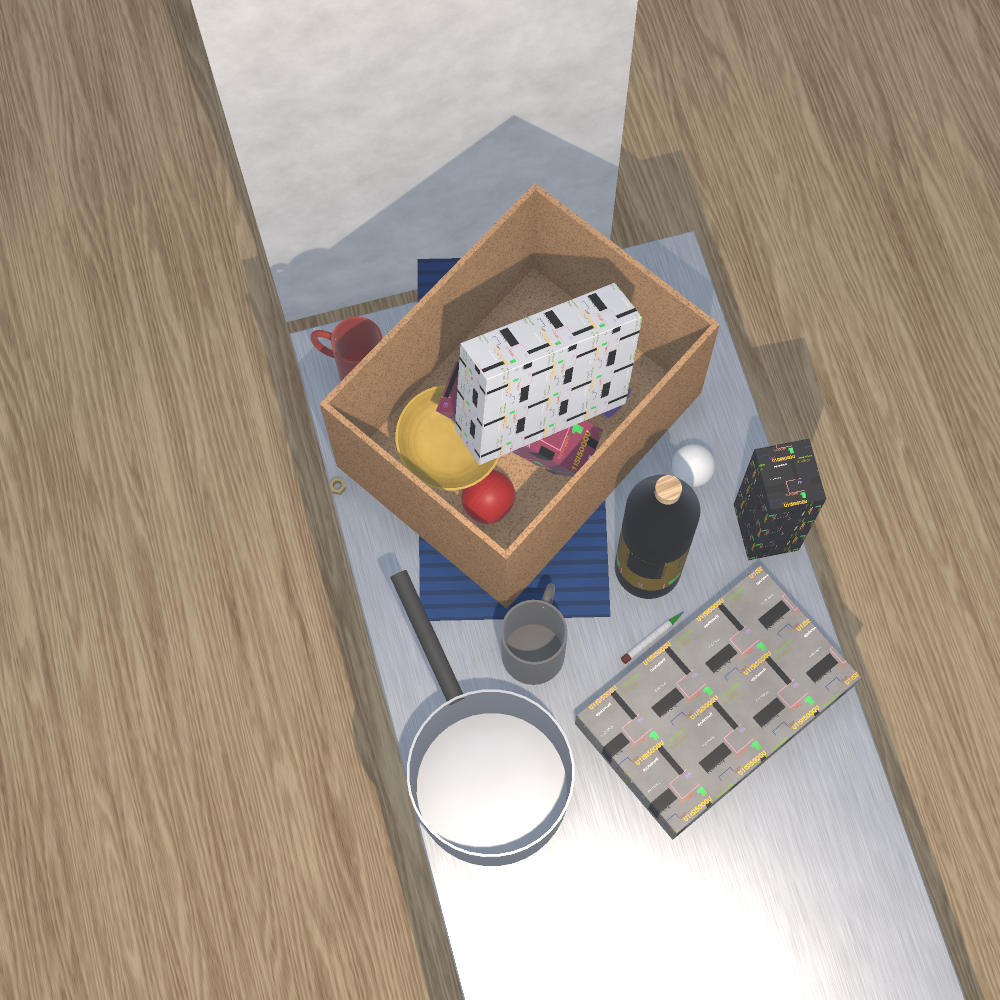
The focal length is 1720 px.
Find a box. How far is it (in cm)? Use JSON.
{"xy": [716, 701], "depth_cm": 212.4}
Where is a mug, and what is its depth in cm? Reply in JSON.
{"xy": [534, 640], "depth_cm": 220.5}
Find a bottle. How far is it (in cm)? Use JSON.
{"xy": [656, 535], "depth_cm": 199.7}
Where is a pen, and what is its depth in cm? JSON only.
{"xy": [649, 639], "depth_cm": 219.8}
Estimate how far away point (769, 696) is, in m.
2.125
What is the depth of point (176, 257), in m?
3.095
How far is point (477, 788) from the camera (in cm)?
214.4
